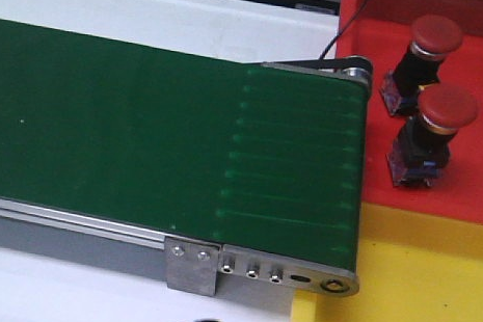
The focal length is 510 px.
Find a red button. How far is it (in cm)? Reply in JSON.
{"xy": [436, 33], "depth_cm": 38.0}
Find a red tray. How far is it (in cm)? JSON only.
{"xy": [480, 189], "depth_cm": 39.9}
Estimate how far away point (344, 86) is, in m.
0.358
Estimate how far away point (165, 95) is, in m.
0.353
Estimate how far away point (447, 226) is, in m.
0.354
